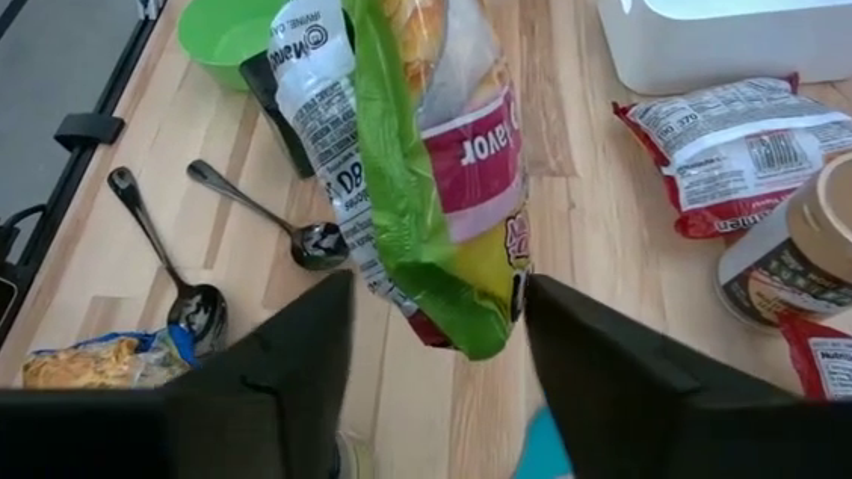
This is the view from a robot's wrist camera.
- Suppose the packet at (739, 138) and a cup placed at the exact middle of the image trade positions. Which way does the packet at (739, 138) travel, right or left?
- Left
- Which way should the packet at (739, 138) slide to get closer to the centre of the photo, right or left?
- Left
